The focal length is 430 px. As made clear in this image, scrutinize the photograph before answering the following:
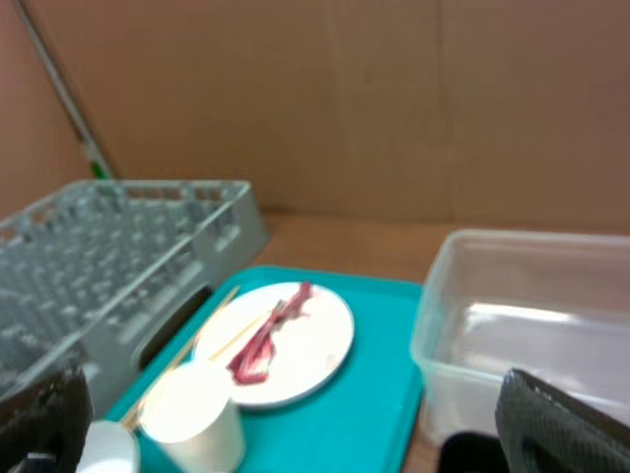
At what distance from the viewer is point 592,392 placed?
0.382 meters

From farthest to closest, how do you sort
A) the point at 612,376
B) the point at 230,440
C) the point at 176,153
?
1. the point at 176,153
2. the point at 612,376
3. the point at 230,440

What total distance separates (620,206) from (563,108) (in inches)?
5.84

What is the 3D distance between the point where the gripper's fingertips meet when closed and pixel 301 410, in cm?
35.2

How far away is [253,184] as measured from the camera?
0.793 metres

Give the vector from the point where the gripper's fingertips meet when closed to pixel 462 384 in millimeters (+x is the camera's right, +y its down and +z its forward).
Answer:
(110, 71, 214)

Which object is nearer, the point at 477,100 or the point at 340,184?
the point at 477,100

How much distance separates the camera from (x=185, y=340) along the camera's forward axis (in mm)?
530

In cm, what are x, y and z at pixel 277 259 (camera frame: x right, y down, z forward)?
(-6.0, 3.6, 67.3)

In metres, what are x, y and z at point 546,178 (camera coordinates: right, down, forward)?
(0.301, -0.076, 0.568)

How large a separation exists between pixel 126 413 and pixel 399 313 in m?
0.328

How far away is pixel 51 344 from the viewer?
56.0cm

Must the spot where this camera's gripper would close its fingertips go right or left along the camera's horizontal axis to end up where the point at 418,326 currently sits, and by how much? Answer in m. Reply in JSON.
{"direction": "right", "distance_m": 0.088}

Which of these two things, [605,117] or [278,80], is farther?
[278,80]

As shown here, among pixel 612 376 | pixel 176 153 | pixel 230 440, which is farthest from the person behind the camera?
pixel 176 153

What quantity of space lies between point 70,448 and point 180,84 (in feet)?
2.459

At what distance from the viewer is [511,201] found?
605 millimetres

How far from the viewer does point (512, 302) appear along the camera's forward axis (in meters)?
0.470

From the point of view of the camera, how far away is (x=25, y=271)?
2.398ft

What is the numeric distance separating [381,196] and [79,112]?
76.4cm

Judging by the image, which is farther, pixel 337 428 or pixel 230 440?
pixel 337 428

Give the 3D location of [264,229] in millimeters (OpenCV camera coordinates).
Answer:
(-85, -12, 712)

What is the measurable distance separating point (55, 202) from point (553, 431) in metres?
0.971

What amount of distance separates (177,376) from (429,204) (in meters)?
0.448

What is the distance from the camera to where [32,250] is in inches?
30.92

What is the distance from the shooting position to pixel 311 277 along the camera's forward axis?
1.923 feet

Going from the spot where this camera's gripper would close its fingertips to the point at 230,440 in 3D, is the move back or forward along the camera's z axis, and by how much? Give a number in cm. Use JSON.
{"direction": "forward", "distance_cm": 25.8}
